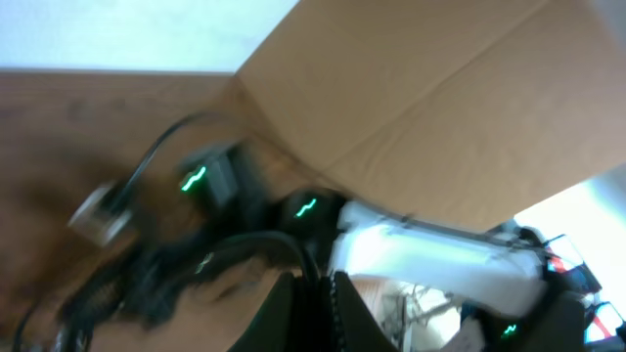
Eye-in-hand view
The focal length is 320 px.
(1) Give me the depth of the spot at pixel column 426, row 266. In centimeters, please. No need to be exact.
Solution: Around 29 cm
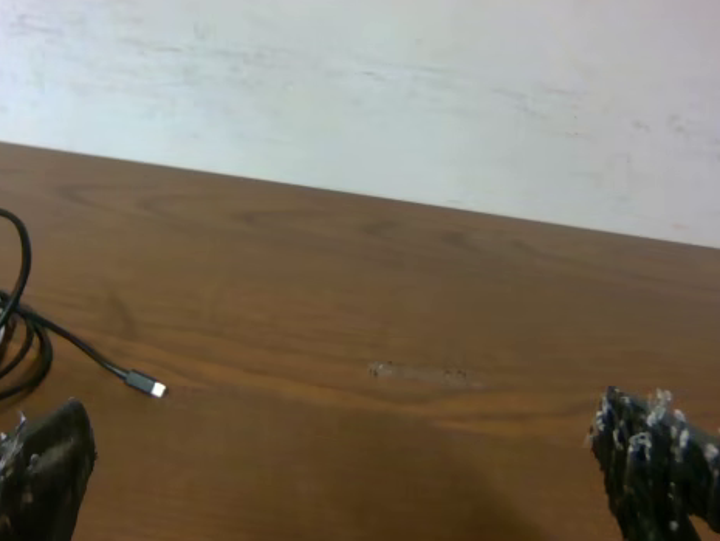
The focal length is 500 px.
(2) Give me the depth of the spot at pixel column 440, row 134. In centimeters, please. No need to be exact.
Solution: Around 58 cm
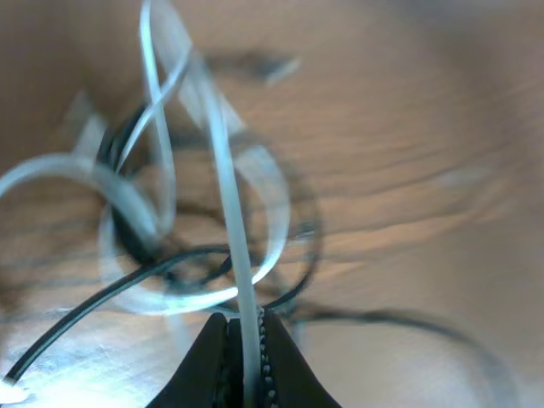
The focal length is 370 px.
(3) Give me the depth of the spot at pixel column 32, row 87. In centimeters, please. No need to be exact.
Solution: Around 15 cm
